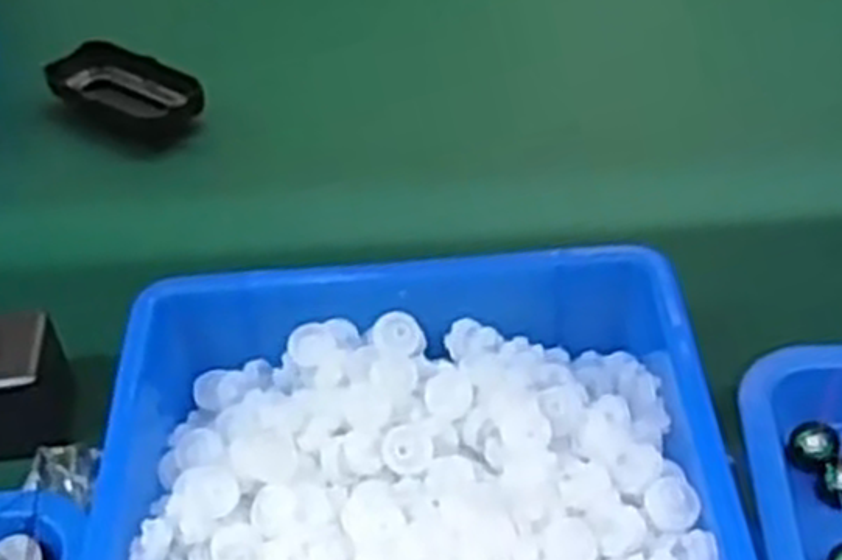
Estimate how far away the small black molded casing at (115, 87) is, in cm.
74.7
